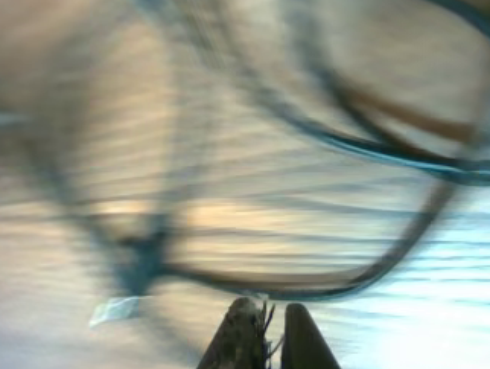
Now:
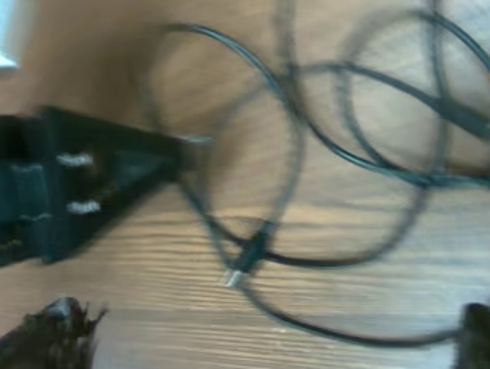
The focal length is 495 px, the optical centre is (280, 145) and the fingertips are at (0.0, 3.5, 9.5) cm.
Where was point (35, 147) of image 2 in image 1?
out of view
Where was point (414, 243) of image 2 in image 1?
[428, 267]
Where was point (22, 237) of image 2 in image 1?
out of view
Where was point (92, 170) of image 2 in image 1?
out of view
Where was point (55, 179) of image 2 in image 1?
out of view
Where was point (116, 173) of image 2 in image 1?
out of view
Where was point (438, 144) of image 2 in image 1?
[489, 101]
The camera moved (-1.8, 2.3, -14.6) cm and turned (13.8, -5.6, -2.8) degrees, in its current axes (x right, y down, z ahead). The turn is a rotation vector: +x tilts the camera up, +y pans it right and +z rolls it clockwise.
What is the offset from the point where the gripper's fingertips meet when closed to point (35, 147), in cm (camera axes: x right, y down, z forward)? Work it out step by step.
Same point in image 1: out of view, so can't triangulate
Depth by eye ≈ 21.2 cm
Right of the camera = (x − centre x) × depth ÷ focal length = (35 − 280) × 21.2 ÷ 495 = -10.5 cm
Down from the camera = (y − centre y) × depth ÷ focal length = (147 − 145) × 21.2 ÷ 495 = 0.1 cm
Offset = (right, down, depth) − fingertips = (-10.5, 0.1, 21.2) − (0.0, 3.5, 9.5) = (-10.5, -3.4, 11.7) cm
Would closing now pinch that exact spot? no
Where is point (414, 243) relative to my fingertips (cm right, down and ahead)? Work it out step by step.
Same point in image 1: (428, 267)
Lens distortion: small
Without the rotation = (428, 267) rotated by (-13.8, 5.6, 2.8) degrees = (490, 422)
Parallax in y = 422 − 243 = 179 px
Pixels from centre = 422 − 145 = 277 px
Depth = (focal length × move down − pixels from centre × move ahead) ÷ parallax = (495 × 2.3 − 277 × (-14.6)) ÷ 179 = (1138.5 − (-4044.2)) ÷ 179 = 5182.7 ÷ 179 = 29.0 cm
Right of the camera = (x − centre x) × depth ÷ focal length = (414 − 280) × 29.0 ÷ 495 = 7.9 cm
Down from the camera = (y − centre y) × depth ÷ focal length = (243 − 145) × 29.0 ÷ 495 = 5.7 cm
Offset = (right, down, depth) − fingertips = (7.9, 5.7, 29.0) − (0.0, 3.5, 9.5) = (7.9, 2.2, 19.5) cm
Would closing now pinch that exact spot? no
